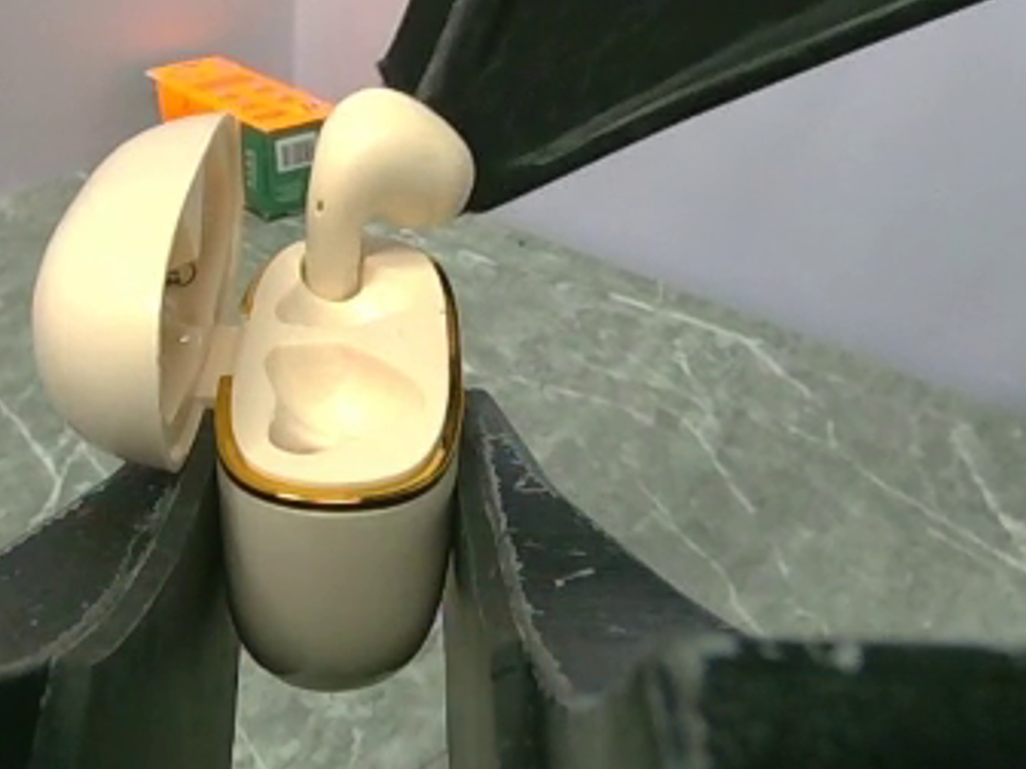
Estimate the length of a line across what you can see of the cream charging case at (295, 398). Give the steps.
Real span: about 5.1 cm
Edge pixels: (107, 161), (441, 582)
Span in pixels = sqrt((441 - 107)^2 + (582 - 161)^2) = 537 px
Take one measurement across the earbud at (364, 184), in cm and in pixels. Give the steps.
Real span: about 1.9 cm
Edge pixels: (306, 231), (443, 123)
Span in pixels = sqrt((443 - 306)^2 + (231 - 123)^2) = 174 px
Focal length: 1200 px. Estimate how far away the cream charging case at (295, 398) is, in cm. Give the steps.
Distance from the camera = focal length * real span / span in pixels = 1200 * 5.1 / 537 = 11.4 cm
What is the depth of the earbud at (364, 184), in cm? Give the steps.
Distance from the camera = focal length * real span / span in pixels = 1200 * 1.9 / 174 = 13.1 cm
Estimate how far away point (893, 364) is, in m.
0.766
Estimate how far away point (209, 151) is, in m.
0.123
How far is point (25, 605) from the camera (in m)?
0.080
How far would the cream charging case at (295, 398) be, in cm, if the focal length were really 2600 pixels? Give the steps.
Distance from the camera = focal length * real span / span in pixels = 2600 * 5.1 / 537 = 24.7 cm
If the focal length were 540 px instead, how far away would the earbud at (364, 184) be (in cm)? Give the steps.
Distance from the camera = focal length * real span / span in pixels = 540 * 1.9 / 174 = 5.9 cm
